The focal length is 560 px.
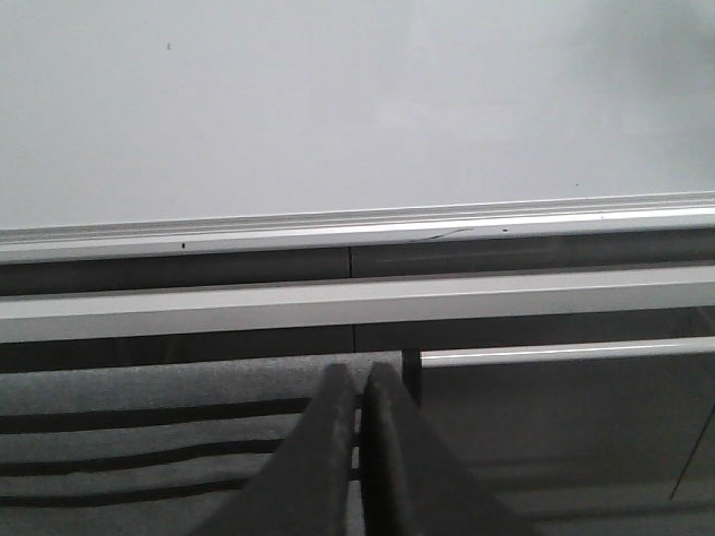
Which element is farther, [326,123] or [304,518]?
[326,123]

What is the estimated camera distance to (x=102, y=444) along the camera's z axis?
375mm

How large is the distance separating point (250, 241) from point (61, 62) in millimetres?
113

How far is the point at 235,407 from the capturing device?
36.2 centimetres

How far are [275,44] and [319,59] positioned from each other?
0.019 meters

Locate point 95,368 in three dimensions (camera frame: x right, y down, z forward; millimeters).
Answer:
(-161, 61, 348)

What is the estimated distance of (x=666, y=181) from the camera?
0.275 metres

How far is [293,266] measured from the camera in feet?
1.012

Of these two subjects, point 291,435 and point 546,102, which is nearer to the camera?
point 291,435

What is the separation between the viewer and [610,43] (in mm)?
234

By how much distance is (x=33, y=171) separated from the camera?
262mm

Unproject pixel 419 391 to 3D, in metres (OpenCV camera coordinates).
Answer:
(0.040, 0.081, 0.370)

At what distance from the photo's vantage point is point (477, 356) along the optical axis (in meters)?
0.349

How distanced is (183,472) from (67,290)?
6.16 inches

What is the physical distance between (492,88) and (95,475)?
35.7 centimetres

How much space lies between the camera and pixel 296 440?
0.272 ft

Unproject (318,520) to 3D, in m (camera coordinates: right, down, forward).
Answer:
(-0.004, 0.028, 0.064)

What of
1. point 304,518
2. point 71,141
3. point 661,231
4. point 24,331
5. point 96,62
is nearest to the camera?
point 304,518

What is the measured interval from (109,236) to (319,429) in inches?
9.30

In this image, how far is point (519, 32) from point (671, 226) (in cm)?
13.2

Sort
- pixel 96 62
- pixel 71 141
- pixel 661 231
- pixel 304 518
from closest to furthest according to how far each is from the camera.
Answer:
pixel 304 518
pixel 96 62
pixel 71 141
pixel 661 231

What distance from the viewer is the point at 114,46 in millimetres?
230
